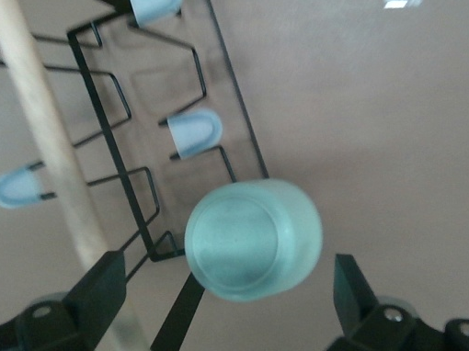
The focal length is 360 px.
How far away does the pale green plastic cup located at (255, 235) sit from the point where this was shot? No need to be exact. Approx. 7in
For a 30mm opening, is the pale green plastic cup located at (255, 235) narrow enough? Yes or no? No
